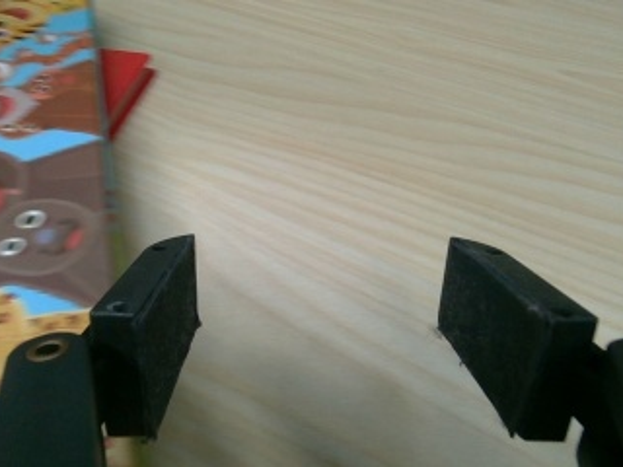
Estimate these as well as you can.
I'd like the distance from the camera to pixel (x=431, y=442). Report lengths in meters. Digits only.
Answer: 0.116
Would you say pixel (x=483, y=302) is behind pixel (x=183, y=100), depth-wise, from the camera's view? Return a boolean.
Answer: False
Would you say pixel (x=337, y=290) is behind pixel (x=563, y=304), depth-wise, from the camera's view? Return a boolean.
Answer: True
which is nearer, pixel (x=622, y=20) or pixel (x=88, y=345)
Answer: pixel (x=88, y=345)
